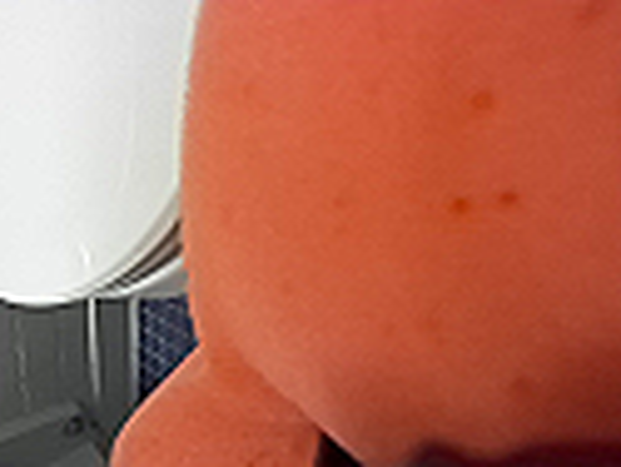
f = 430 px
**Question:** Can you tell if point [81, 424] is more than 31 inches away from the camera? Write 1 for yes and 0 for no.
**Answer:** 1

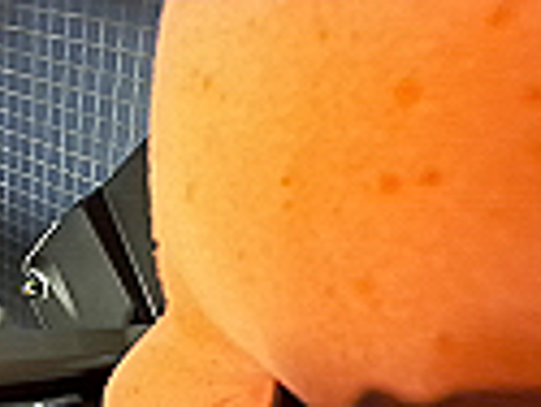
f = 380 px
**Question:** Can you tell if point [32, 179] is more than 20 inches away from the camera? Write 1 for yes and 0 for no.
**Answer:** 1

